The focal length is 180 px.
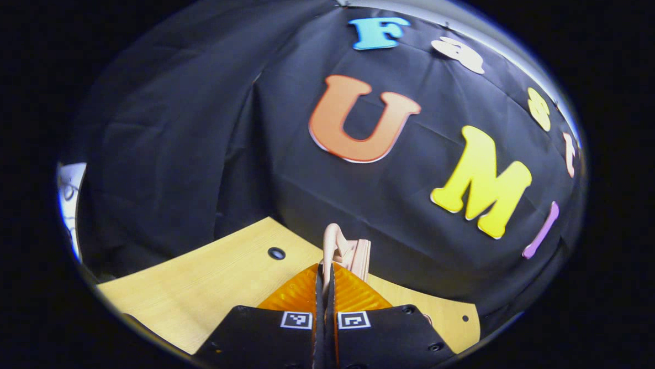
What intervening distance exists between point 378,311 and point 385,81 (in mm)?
605

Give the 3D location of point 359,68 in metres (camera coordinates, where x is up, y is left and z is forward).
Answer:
(0.437, -0.103, 0.457)

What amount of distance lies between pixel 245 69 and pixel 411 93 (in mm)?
561

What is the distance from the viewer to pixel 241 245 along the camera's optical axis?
406mm

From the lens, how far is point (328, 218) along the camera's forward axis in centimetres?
53.7

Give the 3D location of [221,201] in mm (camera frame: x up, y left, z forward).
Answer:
(-78, 442, 630)

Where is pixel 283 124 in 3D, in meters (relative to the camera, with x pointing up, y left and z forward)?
(0.224, 0.144, 0.531)

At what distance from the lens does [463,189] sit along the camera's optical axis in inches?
15.83

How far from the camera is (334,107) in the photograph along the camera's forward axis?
490 millimetres

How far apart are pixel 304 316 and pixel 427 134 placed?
530 mm

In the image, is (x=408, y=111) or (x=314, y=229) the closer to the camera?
(x=408, y=111)

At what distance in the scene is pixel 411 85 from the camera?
1.385 ft

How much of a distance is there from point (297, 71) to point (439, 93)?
479mm

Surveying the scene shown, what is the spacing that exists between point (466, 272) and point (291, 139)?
32.93 inches

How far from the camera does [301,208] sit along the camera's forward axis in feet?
1.832

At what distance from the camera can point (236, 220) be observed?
65.3cm

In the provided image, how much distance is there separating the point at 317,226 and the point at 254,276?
27.6 cm

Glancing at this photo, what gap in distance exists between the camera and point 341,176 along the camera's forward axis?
51.1 centimetres

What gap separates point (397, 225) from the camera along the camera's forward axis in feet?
1.572
